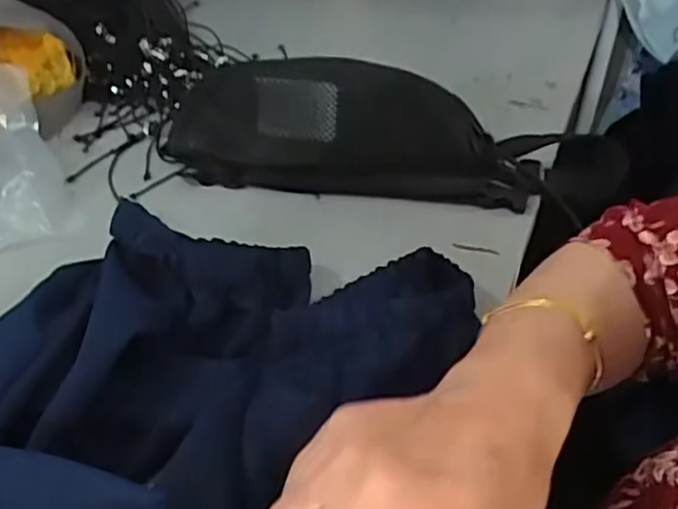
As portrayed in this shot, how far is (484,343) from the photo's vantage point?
0.974 ft

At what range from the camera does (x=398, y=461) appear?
22.3 centimetres

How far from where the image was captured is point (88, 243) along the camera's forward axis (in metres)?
0.55

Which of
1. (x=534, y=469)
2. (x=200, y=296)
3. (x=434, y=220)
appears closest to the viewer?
(x=534, y=469)

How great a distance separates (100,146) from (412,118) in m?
0.30

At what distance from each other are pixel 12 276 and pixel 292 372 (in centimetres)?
27.0

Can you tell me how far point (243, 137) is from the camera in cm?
58.1

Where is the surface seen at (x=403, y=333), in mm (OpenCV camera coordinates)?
(38, 46, 398)

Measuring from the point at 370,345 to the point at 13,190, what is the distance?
0.35 meters

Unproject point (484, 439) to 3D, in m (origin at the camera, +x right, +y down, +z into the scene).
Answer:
(0.052, 0.066, 0.240)

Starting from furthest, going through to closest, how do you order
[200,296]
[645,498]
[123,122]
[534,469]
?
1. [123,122]
2. [200,296]
3. [645,498]
4. [534,469]

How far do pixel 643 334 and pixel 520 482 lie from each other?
5.70 inches

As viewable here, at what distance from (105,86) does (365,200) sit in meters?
0.35

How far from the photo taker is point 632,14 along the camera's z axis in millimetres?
965

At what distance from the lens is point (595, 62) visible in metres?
0.99

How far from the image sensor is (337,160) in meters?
0.58

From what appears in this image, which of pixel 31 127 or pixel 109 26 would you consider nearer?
pixel 31 127

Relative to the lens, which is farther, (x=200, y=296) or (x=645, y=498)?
(x=200, y=296)

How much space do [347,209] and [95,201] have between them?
0.703ft

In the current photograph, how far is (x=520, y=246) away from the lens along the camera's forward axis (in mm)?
521

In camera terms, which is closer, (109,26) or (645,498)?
(645,498)

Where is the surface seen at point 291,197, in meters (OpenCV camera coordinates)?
(-0.040, -0.048, 0.578)

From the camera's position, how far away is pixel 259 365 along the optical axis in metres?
0.39
